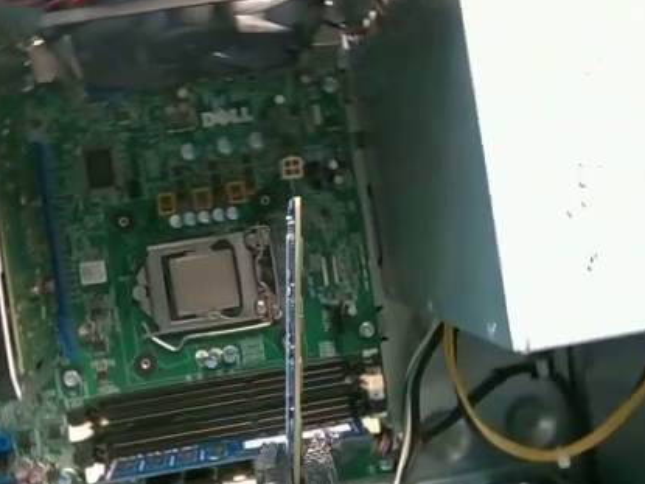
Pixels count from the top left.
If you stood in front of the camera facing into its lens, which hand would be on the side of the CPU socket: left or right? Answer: right
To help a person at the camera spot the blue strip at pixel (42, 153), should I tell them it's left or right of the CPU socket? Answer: left
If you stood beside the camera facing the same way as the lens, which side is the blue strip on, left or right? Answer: left
